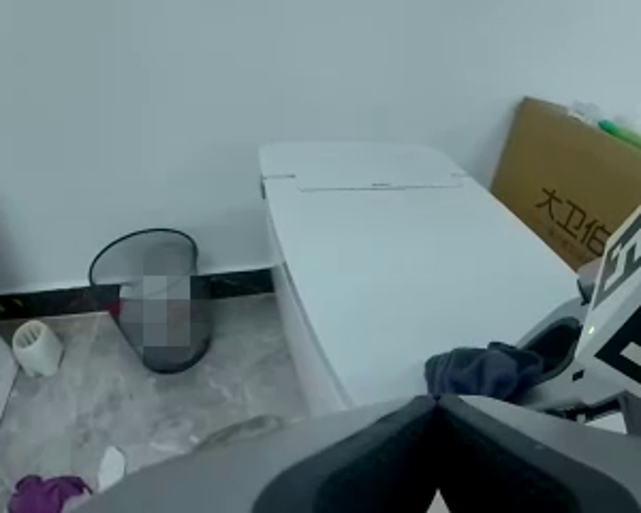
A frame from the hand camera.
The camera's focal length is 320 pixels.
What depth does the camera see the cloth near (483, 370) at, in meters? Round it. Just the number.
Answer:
0.19
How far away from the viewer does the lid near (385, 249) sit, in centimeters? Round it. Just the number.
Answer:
39
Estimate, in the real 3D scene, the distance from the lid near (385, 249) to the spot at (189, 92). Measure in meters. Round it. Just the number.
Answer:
0.55
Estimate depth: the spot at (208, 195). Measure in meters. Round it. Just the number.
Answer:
0.80
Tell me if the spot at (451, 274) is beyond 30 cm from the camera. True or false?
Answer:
True
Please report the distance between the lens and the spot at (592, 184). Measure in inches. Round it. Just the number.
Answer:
22
